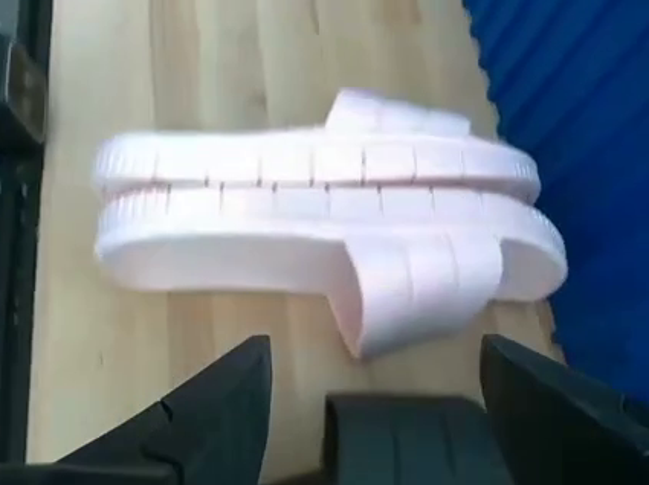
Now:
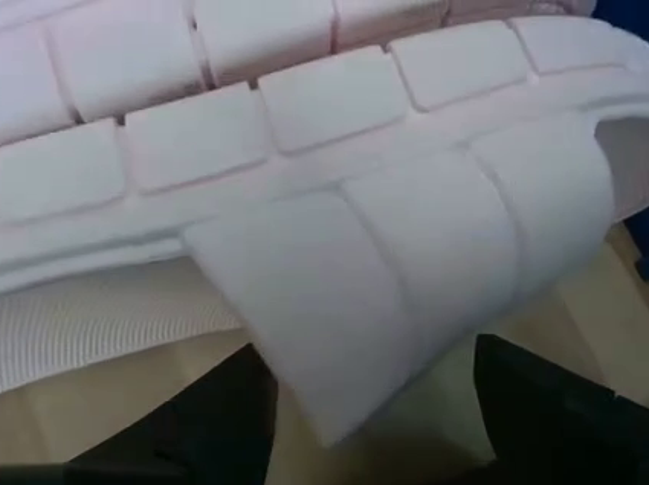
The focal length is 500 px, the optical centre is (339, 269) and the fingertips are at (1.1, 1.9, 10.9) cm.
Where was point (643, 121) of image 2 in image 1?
[524, 243]
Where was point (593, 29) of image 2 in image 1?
[512, 204]
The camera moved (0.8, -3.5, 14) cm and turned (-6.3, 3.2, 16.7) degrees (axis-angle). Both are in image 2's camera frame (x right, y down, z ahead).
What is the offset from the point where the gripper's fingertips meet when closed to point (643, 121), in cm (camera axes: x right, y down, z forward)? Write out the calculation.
In image 1: (524, 243)
Lens distortion: small
With the camera's turn undone = (524, 243) rotated by (6.3, -3.2, -16.7) degrees = (473, 141)
Shift in x = 473 - 643 = -170 px
Pixels from centre = 473 - 339 = 134 px
Depth = (focal length * move right - pixels from centre * move ahead) / shift = (500 * 0.8 - 134 * 14) / (-170) = (400 - 1876) / (-170) = -1476 / (-170) = 8.7 cm
Right of the camera = (x - centre x) * depth / focal length = (643 - 339) * 8.7 / 500 = 5.3 cm
Down from the camera = (y - centre y) * depth / focal length = (121 - 269) * 8.7 / 500 = -2.6 cm
From the fingertips = (right, down, depth) - fingertips = (5.3, -2.6, 8.7) - (1.1, 1.9, 10.9) = (4.2, -4.5, -2.2) cm
Between the fingers? no
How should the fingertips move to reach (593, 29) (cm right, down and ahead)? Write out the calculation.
In image 1: (512, 204)
Lens distortion: small
With the camera's turn undone = (512, 204) rotated by (6.3, -3.2, -16.7) degrees = (452, 105)
Shift in x = 452 - 593 = -141 px
Pixels from centre = 452 - 339 = 113 px
Depth = (focal length * move right - pixels from centre * move ahead) / shift = (500 * 0.8 - 113 * 14) / (-141) = (400 - 1582) / (-141) = -1182 / (-141) = 8.4 cm
Right of the camera = (x - centre x) * depth / focal length = (593 - 339) * 8.4 / 500 = 4.3 cm
Down from the camera = (y - centre y) * depth / focal length = (29 - 269) * 8.4 / 500 = -4.0 cm
From the fingertips = (right, down, depth) - fingertips = (4.3, -4.0, 8.4) - (1.1, 1.9, 10.9) = (3.2, -5.9, -2.5) cm
Between the fingers? no
